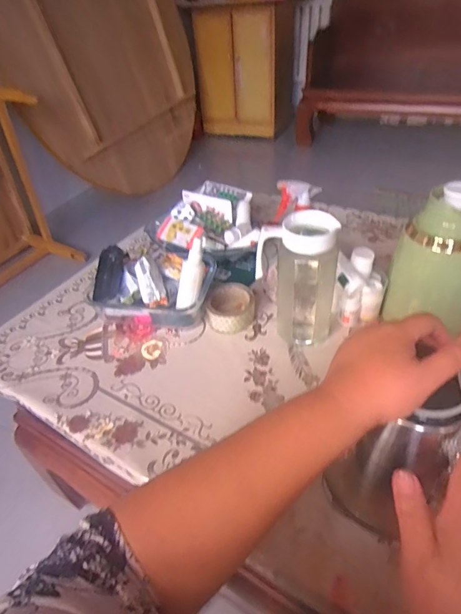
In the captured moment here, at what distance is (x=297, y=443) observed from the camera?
0.310 metres

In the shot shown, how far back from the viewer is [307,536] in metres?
0.435

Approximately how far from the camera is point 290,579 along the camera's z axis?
41.5 cm

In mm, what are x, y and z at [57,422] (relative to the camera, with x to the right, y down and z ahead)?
(-249, 166, 568)

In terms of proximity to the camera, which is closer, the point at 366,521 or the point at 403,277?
the point at 366,521

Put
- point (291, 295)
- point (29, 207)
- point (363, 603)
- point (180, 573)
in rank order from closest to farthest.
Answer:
point (180, 573)
point (363, 603)
point (291, 295)
point (29, 207)

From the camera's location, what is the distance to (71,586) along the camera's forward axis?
252mm

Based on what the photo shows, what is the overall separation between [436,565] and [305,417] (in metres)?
0.129

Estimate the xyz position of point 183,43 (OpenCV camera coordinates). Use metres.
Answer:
(-0.267, -1.512, 2.255)

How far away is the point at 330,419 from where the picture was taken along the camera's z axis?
1.034 ft

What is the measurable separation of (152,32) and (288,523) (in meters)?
2.471

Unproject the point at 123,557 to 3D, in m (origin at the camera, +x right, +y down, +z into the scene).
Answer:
(-0.075, 0.177, 0.278)

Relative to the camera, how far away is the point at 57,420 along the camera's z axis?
0.568 m

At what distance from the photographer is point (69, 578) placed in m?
0.257

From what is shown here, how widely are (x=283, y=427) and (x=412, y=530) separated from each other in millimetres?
115

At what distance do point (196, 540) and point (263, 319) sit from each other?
0.449 m

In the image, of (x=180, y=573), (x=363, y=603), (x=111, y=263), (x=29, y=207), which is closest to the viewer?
(x=180, y=573)

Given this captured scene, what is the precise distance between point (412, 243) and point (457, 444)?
0.335 meters

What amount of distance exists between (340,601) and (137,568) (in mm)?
235

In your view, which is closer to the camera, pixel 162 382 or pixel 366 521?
pixel 366 521

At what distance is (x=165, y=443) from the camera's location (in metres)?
0.534

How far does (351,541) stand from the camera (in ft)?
1.389

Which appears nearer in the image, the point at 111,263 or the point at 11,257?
the point at 111,263
